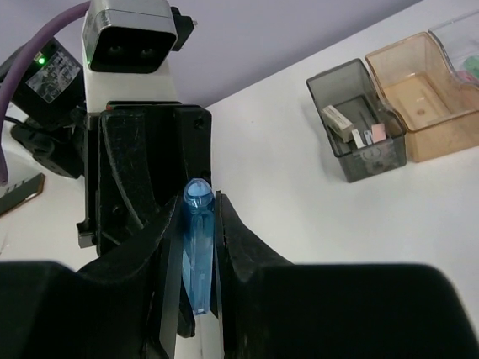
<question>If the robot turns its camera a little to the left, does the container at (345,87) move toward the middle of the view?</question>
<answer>no</answer>
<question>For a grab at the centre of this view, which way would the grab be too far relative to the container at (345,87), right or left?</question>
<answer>left</answer>
